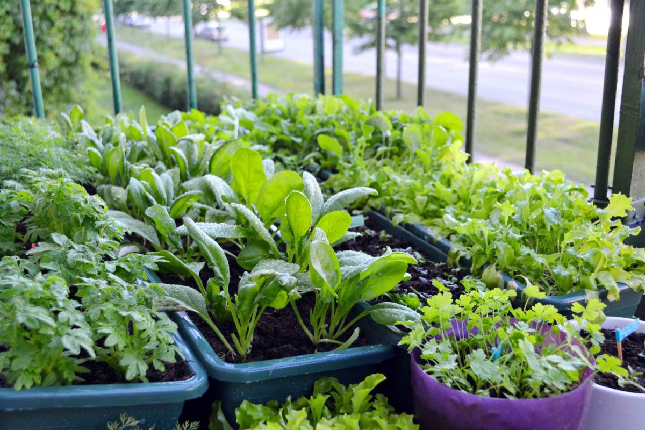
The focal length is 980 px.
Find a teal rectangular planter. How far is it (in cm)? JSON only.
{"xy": [556, 301], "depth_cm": 102.9}
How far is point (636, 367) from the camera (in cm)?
99.6
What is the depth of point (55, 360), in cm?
90.4
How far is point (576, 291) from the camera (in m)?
1.055
